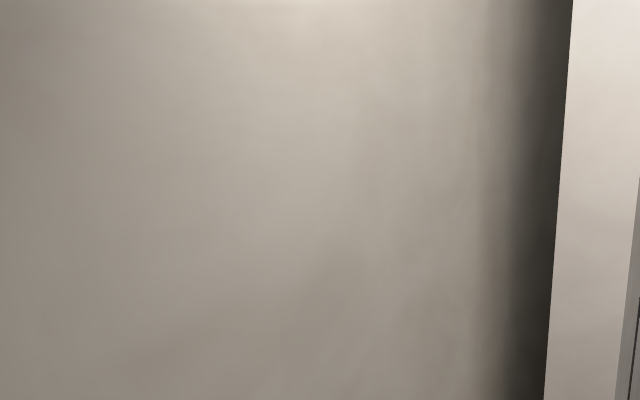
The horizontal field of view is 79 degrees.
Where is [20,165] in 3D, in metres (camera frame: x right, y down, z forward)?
(-0.315, -0.036, 0.408)

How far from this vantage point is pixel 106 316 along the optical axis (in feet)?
1.59

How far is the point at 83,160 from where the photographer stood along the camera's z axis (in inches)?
17.64

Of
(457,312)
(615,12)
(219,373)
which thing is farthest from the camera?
(457,312)

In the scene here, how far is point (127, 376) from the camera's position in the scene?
1.673 ft

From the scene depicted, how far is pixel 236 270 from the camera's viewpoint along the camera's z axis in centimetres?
61.1

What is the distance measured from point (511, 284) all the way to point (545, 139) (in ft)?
2.02

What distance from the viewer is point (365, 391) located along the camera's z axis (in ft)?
2.93

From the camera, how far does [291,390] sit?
0.72 m

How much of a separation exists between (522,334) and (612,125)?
41.11 inches

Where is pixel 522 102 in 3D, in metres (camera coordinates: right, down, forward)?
(0.720, -0.347, 1.378)

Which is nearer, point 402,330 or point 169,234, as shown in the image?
point 169,234

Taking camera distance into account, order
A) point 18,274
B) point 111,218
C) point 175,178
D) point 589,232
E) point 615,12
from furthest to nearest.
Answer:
point 589,232, point 615,12, point 175,178, point 111,218, point 18,274

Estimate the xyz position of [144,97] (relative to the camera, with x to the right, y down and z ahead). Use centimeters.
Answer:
(-22.1, -12.9, 48.7)

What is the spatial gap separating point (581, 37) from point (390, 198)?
2.142 ft

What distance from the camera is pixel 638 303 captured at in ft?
4.02

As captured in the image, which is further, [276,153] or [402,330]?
[402,330]

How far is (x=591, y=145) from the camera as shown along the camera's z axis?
1002 millimetres

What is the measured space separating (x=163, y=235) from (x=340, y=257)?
1.206ft

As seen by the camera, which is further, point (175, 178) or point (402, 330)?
point (402, 330)

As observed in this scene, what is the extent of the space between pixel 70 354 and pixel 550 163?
181.3 centimetres

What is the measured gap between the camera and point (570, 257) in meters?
1.08

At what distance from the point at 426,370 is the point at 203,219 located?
2.746ft
